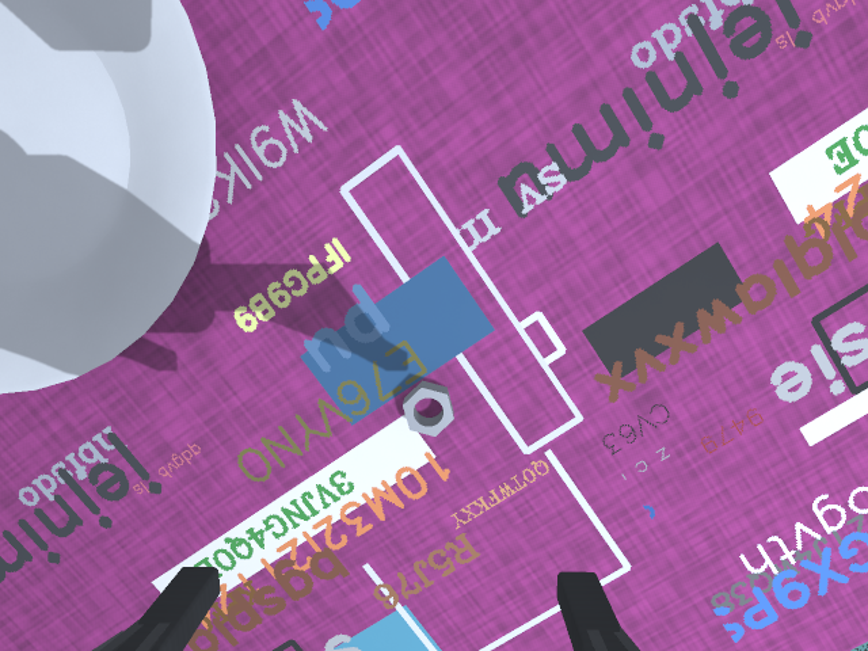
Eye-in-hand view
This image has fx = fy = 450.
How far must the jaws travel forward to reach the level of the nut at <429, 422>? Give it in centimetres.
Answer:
8.9
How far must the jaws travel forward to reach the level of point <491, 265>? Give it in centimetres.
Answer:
9.5
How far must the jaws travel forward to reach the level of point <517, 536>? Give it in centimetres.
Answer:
9.4
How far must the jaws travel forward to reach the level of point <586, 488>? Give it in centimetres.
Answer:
9.4
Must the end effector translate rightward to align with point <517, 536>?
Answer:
yes
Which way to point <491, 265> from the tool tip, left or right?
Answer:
right
